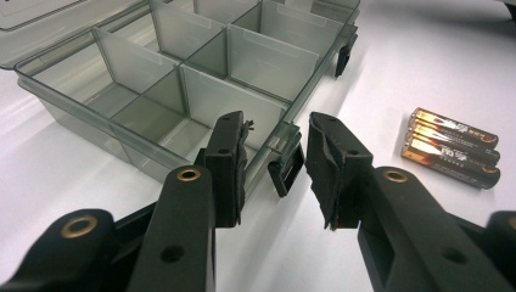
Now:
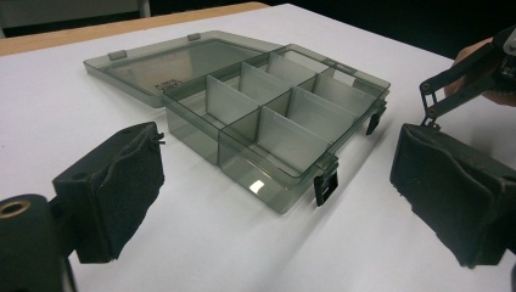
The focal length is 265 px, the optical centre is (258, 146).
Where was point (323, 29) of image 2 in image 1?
out of view
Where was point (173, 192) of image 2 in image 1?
hidden
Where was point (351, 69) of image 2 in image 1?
out of view
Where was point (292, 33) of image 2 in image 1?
out of view
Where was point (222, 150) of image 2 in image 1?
[127, 149]
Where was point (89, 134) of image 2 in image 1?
out of view
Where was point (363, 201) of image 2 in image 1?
hidden
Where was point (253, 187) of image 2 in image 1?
hidden
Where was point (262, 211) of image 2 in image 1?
hidden
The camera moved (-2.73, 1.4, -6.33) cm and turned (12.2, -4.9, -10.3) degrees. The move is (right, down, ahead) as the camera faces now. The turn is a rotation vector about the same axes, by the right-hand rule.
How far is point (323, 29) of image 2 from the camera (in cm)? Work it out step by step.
In image 1: out of view, so can't triangulate
Estimated depth: about 56.0 cm
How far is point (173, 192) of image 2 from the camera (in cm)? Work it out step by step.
In image 1: hidden, so can't triangulate
Estimated depth: about 18.9 cm
